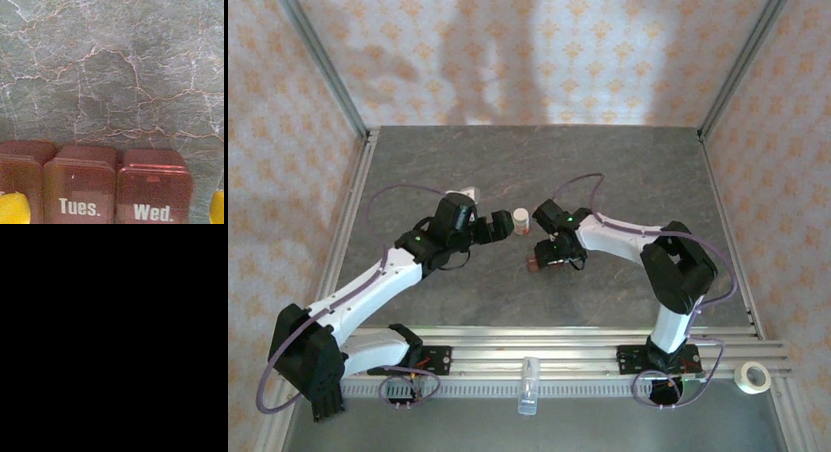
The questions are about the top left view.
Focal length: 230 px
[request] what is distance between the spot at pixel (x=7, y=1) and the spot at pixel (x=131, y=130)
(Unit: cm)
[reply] 7.6 cm
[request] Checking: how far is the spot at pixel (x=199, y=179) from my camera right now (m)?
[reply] 0.107 m
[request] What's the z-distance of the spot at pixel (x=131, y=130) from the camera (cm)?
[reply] 10.5 cm
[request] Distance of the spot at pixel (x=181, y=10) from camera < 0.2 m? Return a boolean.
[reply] true
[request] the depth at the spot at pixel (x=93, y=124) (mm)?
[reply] 106 mm
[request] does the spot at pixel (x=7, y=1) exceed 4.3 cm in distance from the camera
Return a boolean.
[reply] true
